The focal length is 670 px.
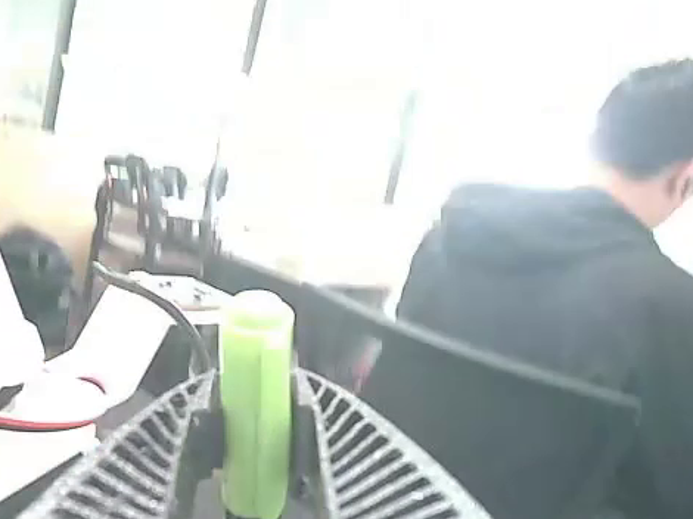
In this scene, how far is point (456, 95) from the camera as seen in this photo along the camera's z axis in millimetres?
2514

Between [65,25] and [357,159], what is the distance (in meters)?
1.623

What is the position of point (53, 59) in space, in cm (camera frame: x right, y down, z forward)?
(-141.2, -96.5, 316.7)

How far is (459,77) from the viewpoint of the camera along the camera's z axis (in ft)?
8.209

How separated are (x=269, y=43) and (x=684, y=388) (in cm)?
254.3

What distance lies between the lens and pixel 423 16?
8.405ft

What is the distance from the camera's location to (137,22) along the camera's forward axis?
10.068 feet

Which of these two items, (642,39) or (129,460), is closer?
(129,460)

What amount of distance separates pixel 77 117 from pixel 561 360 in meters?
3.027

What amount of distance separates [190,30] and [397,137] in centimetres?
110.4

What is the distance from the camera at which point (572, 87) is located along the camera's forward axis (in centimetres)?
225.0

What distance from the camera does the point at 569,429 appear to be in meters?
0.719

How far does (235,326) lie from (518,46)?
243.0 centimetres

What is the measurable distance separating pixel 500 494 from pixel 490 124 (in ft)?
6.168

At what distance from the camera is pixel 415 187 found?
8.714ft

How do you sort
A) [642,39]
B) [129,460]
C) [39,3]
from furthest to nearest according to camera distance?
[39,3]
[642,39]
[129,460]

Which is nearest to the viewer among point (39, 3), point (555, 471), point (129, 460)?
point (129, 460)

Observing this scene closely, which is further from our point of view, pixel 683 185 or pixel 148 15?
pixel 148 15

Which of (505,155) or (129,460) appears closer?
(129,460)

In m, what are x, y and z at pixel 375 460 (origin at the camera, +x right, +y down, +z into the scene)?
(0.004, 0.032, 0.105)

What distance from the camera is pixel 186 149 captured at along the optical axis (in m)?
3.063

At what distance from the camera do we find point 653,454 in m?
0.752

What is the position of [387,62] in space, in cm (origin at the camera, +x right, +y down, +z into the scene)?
(15.8, -77.5, 267.3)
